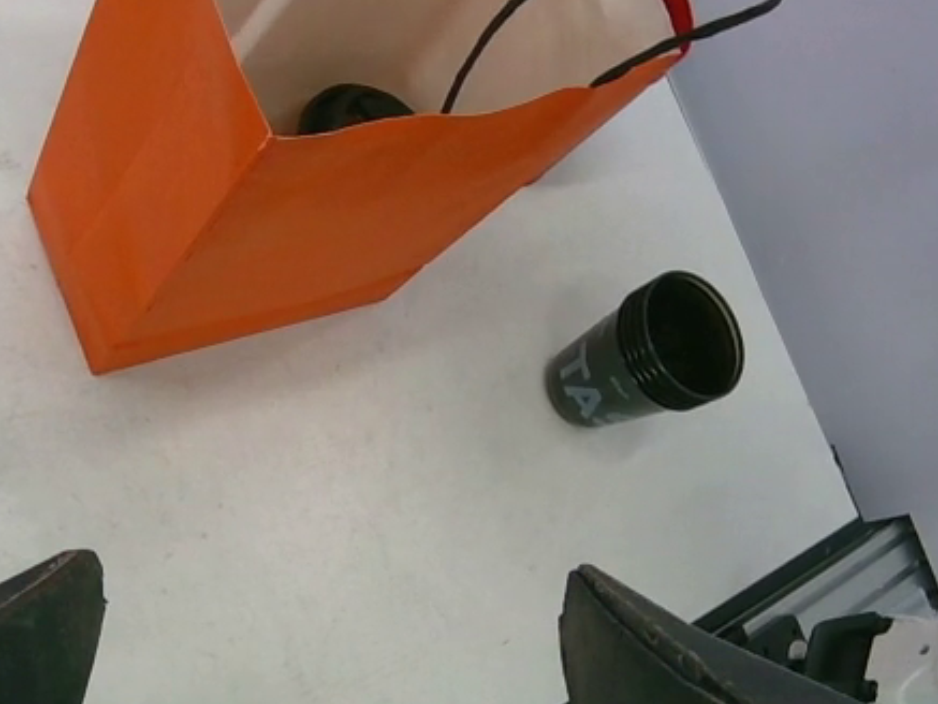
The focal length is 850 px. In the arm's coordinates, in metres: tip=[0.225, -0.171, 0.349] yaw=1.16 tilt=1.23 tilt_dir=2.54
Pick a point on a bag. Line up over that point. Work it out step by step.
Bag: pixel (196, 224)
Spot straight below the gripper: (54, 676)
Gap right in the image ≈ 0.005 m
Gap up in the image ≈ 0.152 m
Image right, in the arm's axes = (cos(yaw), sin(yaw)) = (cos(1.16), sin(1.16)) = (0.399, 0.917)
Image up, in the arm's axes = (-sin(yaw), cos(yaw)) = (-0.917, 0.399)
Move = gap right · image right + gap up · image up = 0.005 · (0.399, 0.917) + 0.152 · (-0.917, 0.399) = (-0.137, 0.065) m
Goal = tip + move = (0.225, -0.171) + (-0.137, 0.065) = (0.088, -0.106) m
Distance to move = √((-0.137)² + 0.065²) = 0.152 m
Already lined up (within 0.02 m)? 0.152 ≥ 0.02, so no
